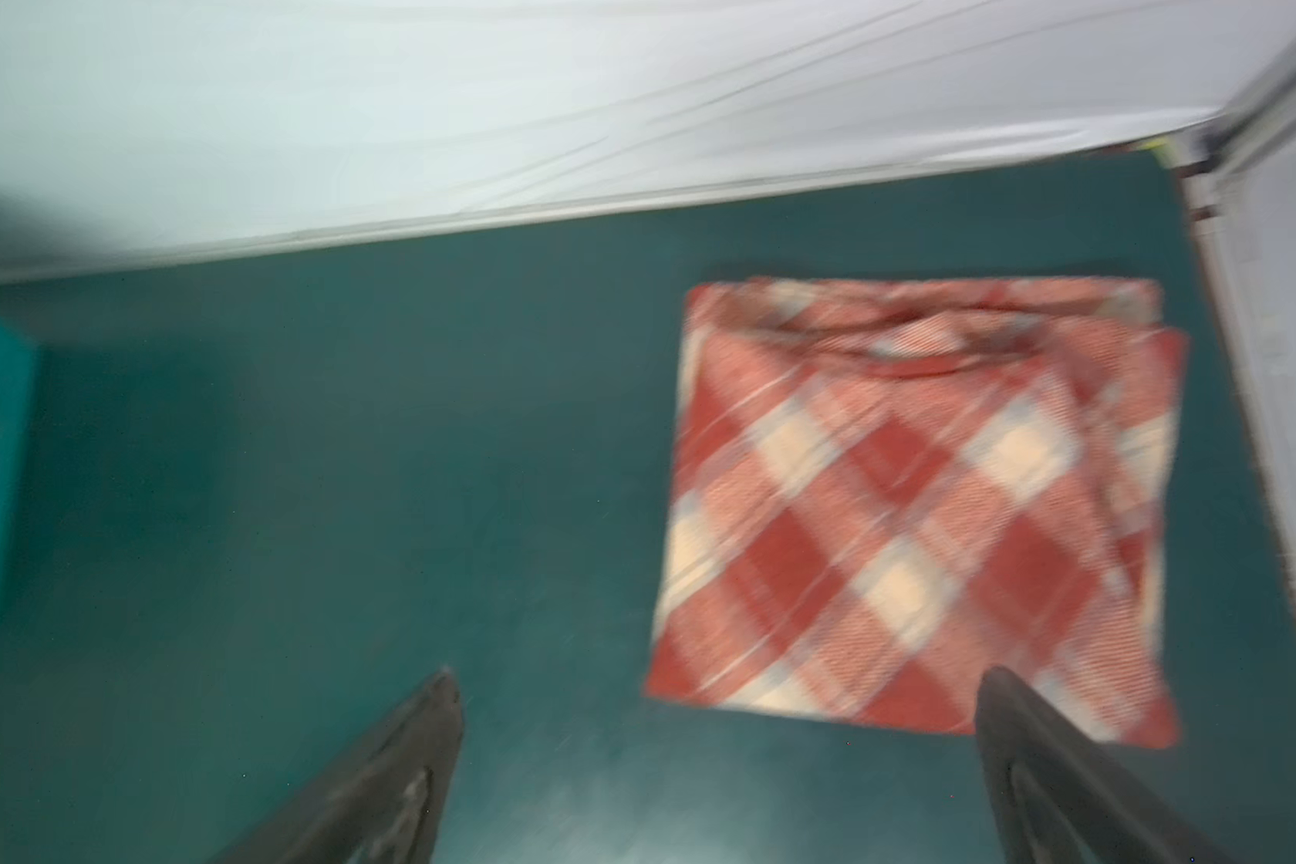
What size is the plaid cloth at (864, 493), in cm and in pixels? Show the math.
Real size ≈ 25.1 cm
Endpoints: (673, 481), (1161, 514)
Apparent size = √((1161 − 673)² + (514 − 481)²) = 489 px
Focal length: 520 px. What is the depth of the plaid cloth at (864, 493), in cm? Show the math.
Distance from the camera = focal length × real size / apparent size = 520 × 25.1 / 489 = 26.7 cm
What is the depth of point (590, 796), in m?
0.29
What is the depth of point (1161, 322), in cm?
31.1
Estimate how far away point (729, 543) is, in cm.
26.7
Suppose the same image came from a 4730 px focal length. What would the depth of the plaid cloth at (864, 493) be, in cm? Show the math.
Distance from the camera = focal length × real size / apparent size = 4730 × 25.1 / 489 = 242.8 cm
